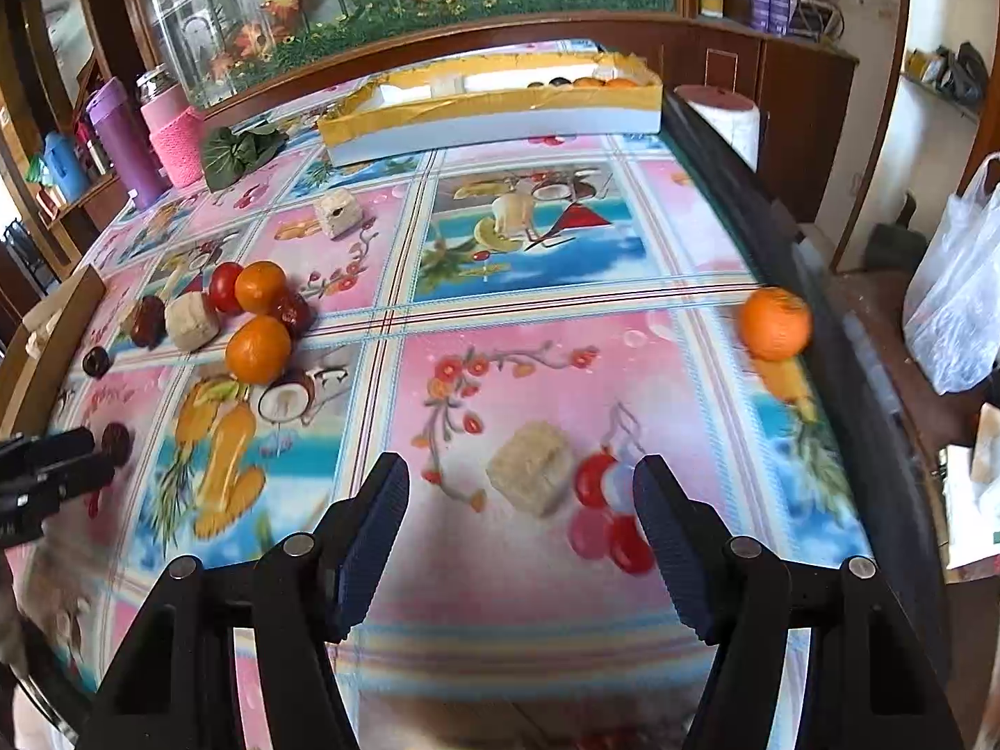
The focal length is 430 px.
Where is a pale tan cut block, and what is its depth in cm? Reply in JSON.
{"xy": [531, 465], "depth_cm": 14.9}
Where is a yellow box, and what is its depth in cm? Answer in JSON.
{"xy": [491, 119], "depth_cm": 30.6}
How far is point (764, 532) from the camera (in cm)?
11.8
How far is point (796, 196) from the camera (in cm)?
127.8
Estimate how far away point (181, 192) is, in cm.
43.0
